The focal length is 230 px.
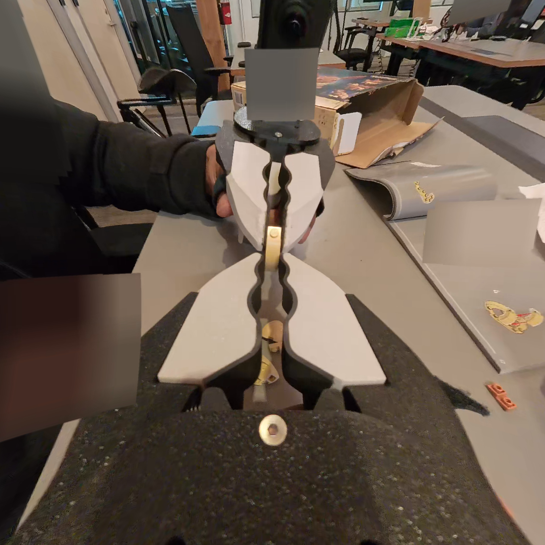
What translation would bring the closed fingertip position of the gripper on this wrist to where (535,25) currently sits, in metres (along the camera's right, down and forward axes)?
(2.656, -2.480, 2.165)

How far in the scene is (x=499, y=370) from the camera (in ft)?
0.568

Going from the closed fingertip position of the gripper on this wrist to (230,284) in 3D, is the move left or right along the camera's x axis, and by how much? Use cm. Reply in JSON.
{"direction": "left", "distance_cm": 1.8}

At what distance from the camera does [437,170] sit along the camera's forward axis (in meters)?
0.297

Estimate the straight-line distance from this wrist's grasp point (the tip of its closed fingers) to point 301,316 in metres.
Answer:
0.066

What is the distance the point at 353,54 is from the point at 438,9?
2011 mm

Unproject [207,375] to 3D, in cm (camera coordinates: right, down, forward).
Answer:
(-1.8, 2.9, 6.4)

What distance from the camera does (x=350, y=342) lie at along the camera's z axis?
7.5 centimetres

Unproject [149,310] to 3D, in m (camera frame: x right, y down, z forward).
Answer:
(-0.120, 0.037, 0.223)

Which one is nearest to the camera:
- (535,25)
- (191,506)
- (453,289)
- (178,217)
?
(191,506)

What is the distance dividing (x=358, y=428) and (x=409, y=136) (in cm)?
55.7

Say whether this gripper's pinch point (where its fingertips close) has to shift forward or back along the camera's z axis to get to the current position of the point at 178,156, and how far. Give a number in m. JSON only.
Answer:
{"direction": "forward", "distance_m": 0.138}

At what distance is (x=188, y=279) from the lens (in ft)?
0.805

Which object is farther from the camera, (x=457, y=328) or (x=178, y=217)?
(x=178, y=217)

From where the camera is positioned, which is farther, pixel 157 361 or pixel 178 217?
pixel 178 217

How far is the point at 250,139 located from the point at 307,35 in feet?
0.238

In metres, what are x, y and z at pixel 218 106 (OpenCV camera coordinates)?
(-0.151, -0.468, 0.645)

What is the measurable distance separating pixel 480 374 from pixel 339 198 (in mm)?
251

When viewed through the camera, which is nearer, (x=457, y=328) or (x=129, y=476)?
(x=129, y=476)

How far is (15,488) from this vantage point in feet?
0.572

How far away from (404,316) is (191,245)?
24.4cm

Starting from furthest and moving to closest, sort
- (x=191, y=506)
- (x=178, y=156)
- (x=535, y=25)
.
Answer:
(x=535, y=25) → (x=178, y=156) → (x=191, y=506)

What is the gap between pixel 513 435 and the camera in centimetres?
15.1

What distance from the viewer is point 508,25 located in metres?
2.316

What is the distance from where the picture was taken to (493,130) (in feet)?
1.526

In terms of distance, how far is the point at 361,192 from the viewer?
34.2 cm

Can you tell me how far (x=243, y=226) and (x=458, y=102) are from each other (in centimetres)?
78.5
